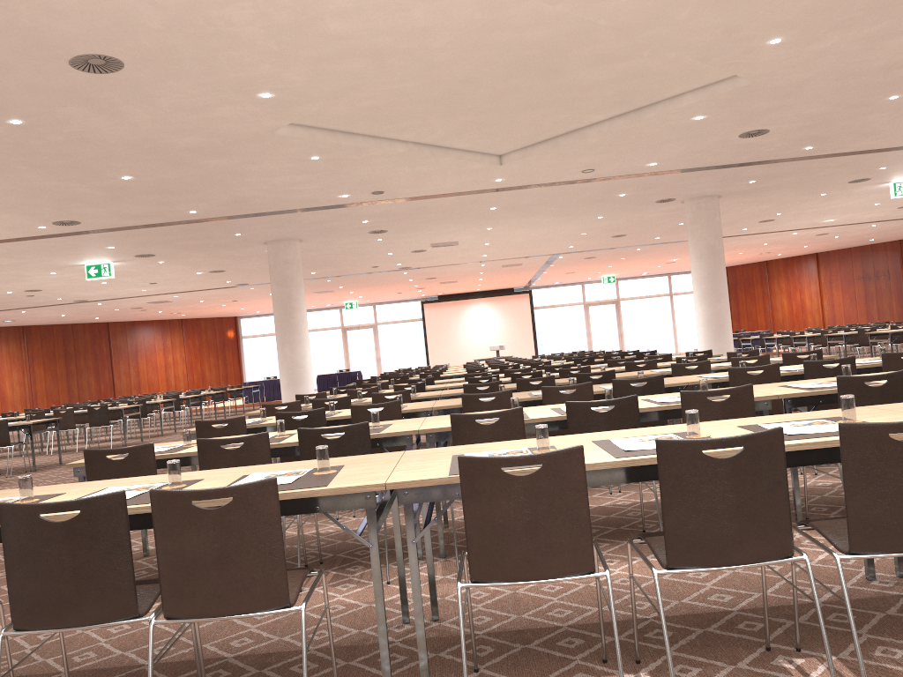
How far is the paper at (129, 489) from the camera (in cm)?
337.1
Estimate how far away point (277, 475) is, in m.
3.359
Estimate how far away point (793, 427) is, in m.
3.305
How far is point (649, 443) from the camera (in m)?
3.314
